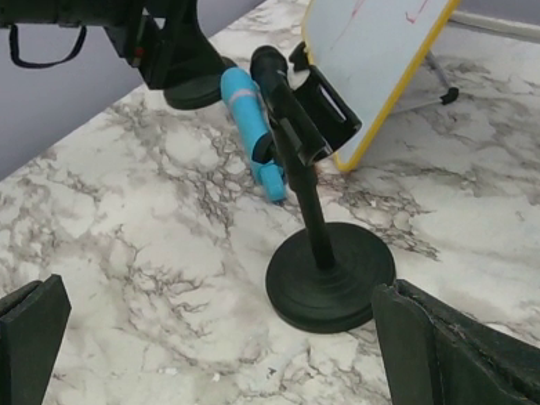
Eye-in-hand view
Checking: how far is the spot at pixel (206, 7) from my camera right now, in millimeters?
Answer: 921
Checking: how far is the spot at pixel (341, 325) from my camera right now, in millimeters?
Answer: 434
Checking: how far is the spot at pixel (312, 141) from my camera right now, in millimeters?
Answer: 315
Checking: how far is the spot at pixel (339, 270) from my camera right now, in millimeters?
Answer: 457
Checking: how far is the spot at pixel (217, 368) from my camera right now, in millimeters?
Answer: 441
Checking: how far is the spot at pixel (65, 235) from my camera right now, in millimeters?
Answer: 615
